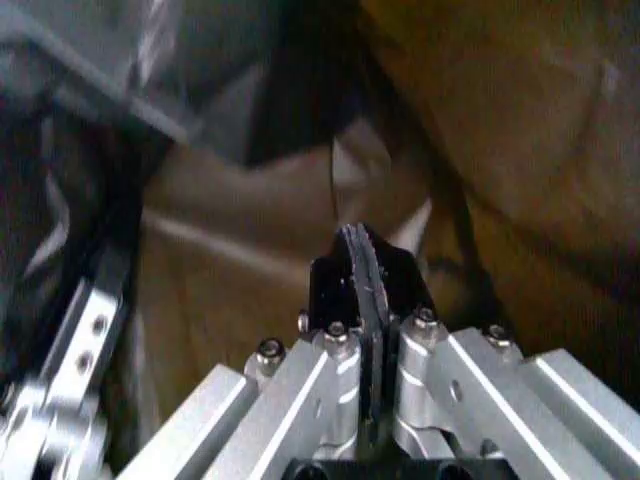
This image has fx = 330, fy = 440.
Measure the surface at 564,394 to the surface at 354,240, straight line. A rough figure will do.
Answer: Straight line: 75 mm.
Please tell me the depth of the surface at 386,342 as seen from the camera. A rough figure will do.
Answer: That's 96 mm.
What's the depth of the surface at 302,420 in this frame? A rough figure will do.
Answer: 68 mm or so.
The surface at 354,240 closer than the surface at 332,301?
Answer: No.
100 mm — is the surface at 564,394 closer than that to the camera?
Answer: Yes.
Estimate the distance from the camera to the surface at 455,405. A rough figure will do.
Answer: I'd say 77 mm.
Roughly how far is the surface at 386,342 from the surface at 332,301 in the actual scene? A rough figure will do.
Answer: I'd say 19 mm.
